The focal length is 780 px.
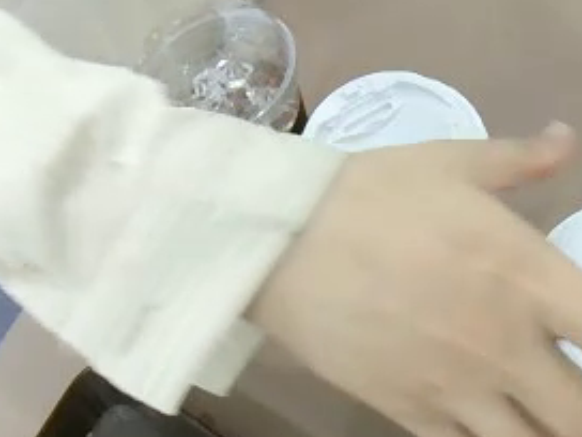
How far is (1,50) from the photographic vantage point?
0.28 metres

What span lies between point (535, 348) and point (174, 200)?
0.14 meters

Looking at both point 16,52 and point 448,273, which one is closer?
point 448,273

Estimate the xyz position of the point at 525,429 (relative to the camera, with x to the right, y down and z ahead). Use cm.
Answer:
(8.5, 7.6, 26.7)

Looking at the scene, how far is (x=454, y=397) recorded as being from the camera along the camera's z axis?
0.27m

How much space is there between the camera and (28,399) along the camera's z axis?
53.9cm

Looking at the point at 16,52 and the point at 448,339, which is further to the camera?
the point at 16,52

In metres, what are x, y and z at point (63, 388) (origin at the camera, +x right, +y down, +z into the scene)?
(-0.166, 0.116, 0.533)

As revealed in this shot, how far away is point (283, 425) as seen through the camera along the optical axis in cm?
47.0

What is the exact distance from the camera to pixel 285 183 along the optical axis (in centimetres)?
27.0

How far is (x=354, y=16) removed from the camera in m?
0.61

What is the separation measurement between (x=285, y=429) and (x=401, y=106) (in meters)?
0.22

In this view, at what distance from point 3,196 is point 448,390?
0.572 feet

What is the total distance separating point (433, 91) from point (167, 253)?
0.15 metres

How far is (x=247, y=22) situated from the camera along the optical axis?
424 millimetres

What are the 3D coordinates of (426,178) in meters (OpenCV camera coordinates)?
(0.048, -0.015, 0.273)

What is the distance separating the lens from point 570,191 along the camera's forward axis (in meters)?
0.49

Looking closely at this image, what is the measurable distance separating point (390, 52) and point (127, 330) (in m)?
0.38

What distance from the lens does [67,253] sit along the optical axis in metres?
0.28

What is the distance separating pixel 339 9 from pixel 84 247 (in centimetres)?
40.6
